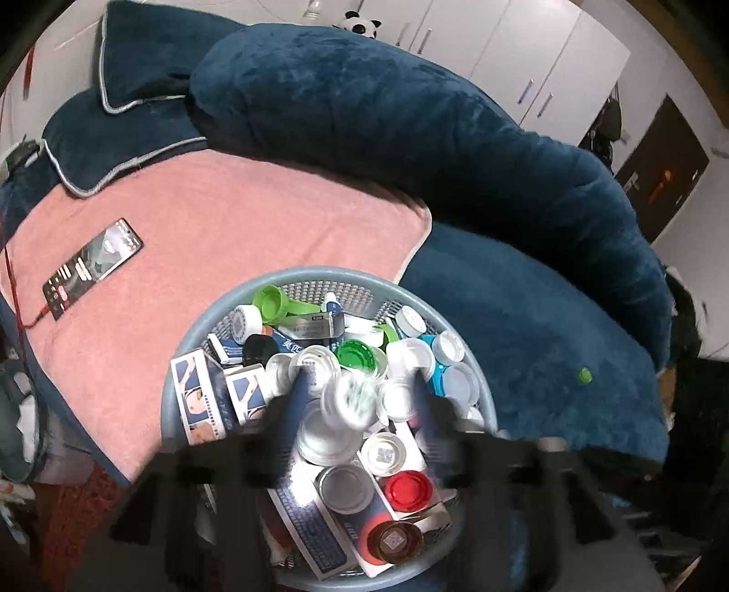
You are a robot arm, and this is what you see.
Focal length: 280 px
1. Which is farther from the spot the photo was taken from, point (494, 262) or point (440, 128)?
point (494, 262)
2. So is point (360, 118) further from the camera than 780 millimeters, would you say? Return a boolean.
false
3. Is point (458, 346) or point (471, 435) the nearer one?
point (471, 435)
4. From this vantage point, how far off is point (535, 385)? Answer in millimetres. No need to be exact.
~338 millimeters
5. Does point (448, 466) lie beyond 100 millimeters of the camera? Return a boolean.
false
